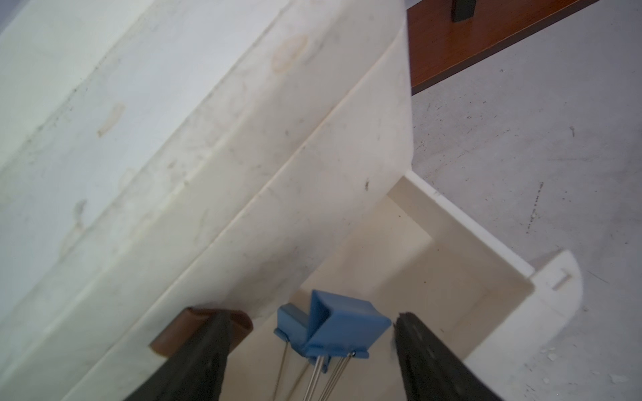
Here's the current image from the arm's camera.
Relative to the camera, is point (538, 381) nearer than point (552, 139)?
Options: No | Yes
Yes
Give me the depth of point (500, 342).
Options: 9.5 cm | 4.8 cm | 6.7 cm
9.5 cm
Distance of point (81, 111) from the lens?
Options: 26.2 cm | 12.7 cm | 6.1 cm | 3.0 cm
12.7 cm
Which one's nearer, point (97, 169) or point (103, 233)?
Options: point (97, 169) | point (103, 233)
point (103, 233)
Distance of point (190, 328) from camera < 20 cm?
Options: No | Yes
Yes
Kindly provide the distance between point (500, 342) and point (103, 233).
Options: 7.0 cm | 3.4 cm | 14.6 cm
14.6 cm
